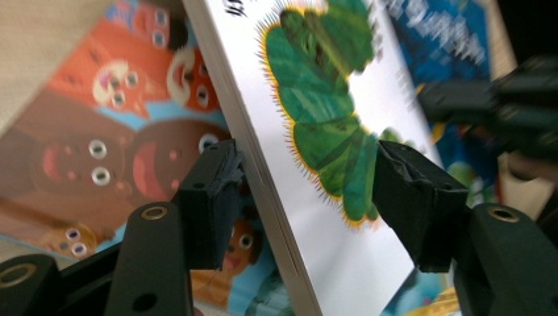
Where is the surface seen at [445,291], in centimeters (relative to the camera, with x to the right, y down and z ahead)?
(11.0, 8.8, 18.7)

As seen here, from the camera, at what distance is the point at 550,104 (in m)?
0.167

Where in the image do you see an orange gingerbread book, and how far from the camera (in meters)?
(99, 152), 0.103 meters

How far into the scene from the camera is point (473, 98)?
0.540ft

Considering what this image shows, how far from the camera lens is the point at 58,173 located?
0.316ft

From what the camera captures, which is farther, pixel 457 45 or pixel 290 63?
pixel 457 45

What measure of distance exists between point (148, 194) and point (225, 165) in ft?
0.154

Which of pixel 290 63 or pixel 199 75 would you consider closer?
pixel 290 63

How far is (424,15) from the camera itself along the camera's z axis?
0.724 ft

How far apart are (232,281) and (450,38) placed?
0.253 metres

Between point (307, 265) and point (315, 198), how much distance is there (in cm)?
2.1

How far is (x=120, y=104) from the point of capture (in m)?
0.109

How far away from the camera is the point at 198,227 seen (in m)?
0.070

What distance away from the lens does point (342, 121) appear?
0.371ft

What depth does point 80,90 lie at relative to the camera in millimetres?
103

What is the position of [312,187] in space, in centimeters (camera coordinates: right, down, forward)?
(1.1, 1.0, 9.6)

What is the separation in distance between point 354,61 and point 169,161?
0.094m

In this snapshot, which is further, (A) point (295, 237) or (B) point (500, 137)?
(B) point (500, 137)
